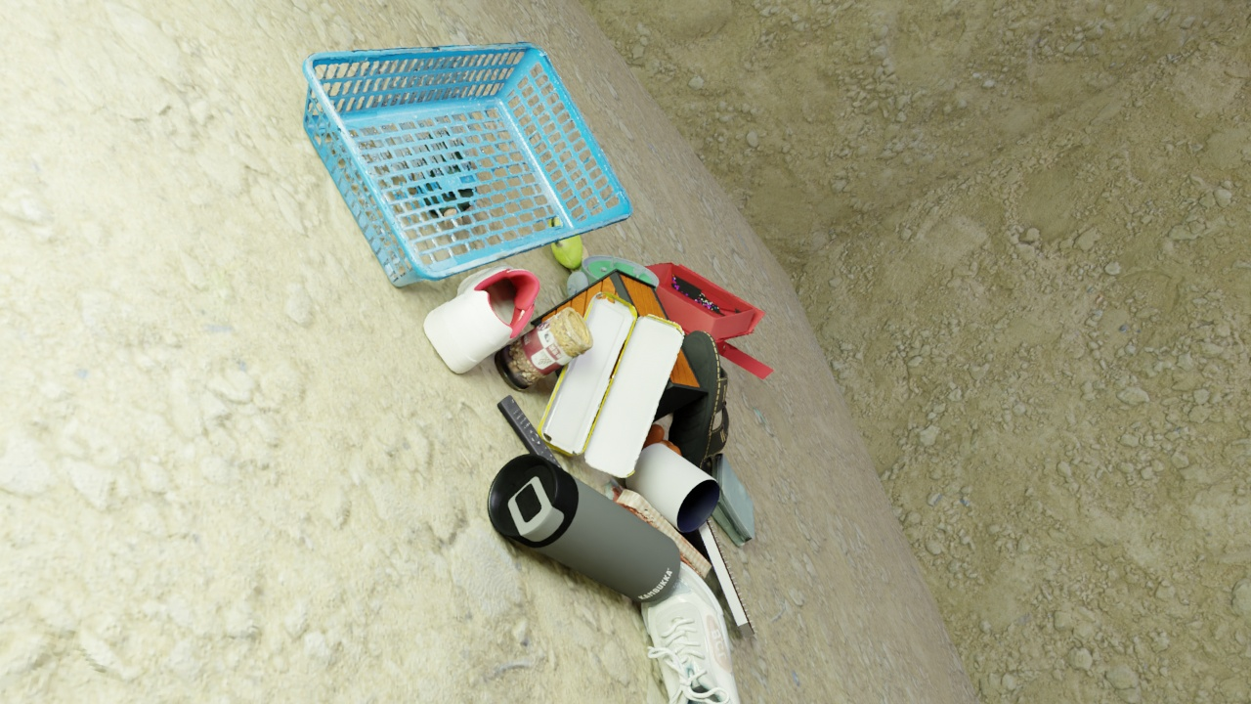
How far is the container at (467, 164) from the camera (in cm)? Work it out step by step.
Edge pixels: (334, 183), (576, 104)
True size across the view ≈ 28.9 cm
Apparent size = √((576 − 334)² + (183 − 104)²) = 255 px
Focal length ≈ 900 px
Distance from the camera = focal length × true size / apparent size = 900 × 28.9 / 255 = 102.0 cm
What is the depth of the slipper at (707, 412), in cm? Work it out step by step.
Edge pixels: (710, 336), (690, 462)
True size across the view ≈ 18.9 cm
Apparent size = √((710 − 690)² + (462 − 336)²) = 128 px
Distance from the camera = focal length × true size / apparent size = 900 × 18.9 / 128 = 132.9 cm
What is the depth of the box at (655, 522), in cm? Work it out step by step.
Edge pixels: (612, 484), (709, 572)
True size across the view ≈ 16.9 cm
Apparent size = √((709 − 612)² + (572 − 484)²) = 131 px
Distance from the camera = focal length × true size / apparent size = 900 × 16.9 / 131 = 116.1 cm
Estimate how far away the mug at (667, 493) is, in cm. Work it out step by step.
Edge pixels: (637, 460), (712, 513)
True size across the view ≈ 12.0 cm
Apparent size = √((712 − 637)² + (513 − 460)²) = 92 px
Distance from the camera = focal length × true size / apparent size = 900 × 12.0 / 92 = 117.4 cm
